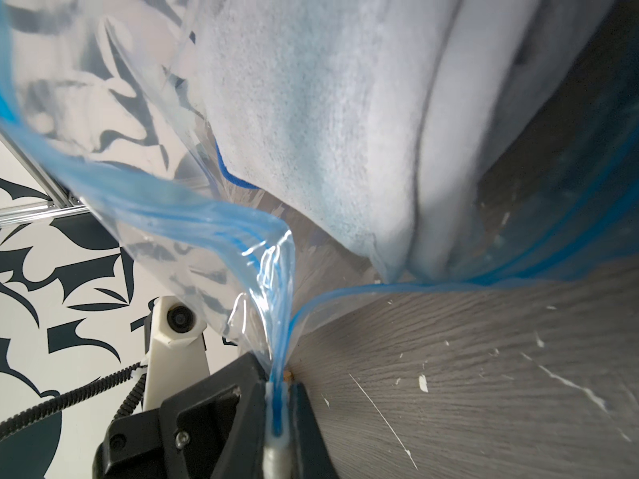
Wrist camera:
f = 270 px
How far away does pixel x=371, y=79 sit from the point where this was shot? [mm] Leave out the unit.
72
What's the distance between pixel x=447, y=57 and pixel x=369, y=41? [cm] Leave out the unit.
1.8
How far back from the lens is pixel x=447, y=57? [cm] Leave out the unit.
6.8
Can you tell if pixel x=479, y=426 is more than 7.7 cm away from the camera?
yes
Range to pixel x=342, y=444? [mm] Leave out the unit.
324
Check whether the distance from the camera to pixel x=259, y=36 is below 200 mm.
yes
